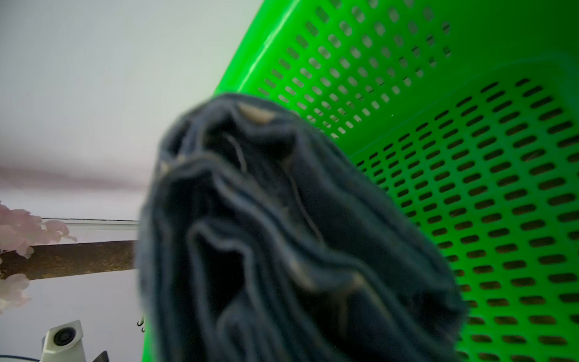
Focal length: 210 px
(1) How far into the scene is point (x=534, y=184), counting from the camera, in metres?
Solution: It's about 0.12 metres away.
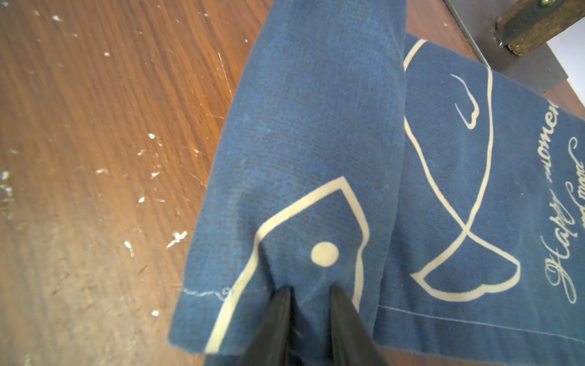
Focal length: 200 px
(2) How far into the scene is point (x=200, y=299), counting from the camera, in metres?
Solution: It's about 0.08 metres away.
